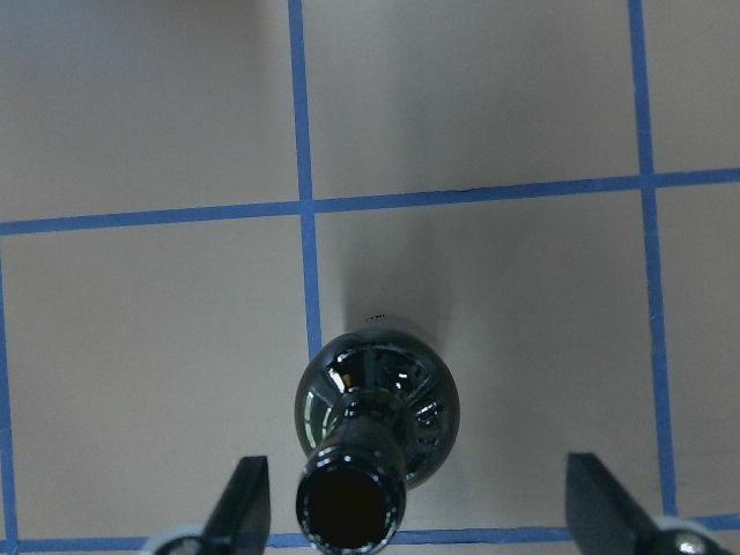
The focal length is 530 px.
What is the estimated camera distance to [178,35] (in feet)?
1.276

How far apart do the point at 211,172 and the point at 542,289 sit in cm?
25.1

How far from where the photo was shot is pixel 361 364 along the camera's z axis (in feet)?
0.720

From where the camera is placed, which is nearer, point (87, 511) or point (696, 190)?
point (696, 190)

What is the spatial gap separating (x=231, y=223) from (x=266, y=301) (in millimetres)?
61

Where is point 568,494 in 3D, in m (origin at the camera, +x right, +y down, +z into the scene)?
(0.053, 0.060, 0.147)

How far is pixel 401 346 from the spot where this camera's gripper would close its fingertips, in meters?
0.074

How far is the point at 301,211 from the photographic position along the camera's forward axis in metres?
0.384

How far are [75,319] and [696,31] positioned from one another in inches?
19.18

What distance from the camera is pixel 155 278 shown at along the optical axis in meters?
0.389

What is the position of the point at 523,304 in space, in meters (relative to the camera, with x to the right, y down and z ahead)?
(0.104, 0.020, 0.375)

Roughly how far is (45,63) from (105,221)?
127 millimetres

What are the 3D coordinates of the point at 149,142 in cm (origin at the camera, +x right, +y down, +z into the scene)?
(-16.4, -9.8, 39.0)

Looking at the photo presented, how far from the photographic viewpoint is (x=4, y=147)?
396mm

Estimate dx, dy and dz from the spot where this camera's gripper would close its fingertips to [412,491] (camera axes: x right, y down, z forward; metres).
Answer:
(0.015, 0.095, 0.219)

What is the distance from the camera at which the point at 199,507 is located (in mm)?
387

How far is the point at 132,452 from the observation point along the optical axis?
390 mm

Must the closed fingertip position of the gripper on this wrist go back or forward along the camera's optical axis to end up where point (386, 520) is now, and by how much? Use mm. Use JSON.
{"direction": "back", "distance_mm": 27}

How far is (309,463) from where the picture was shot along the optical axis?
0.138m

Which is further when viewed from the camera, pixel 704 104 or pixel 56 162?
pixel 56 162

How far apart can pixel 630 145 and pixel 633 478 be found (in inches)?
9.10

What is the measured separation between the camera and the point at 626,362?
37.1 centimetres

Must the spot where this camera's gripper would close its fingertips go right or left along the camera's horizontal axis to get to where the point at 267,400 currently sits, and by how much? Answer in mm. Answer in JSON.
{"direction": "left", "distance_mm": 89}

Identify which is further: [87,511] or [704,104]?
[87,511]

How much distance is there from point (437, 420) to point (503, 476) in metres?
0.185
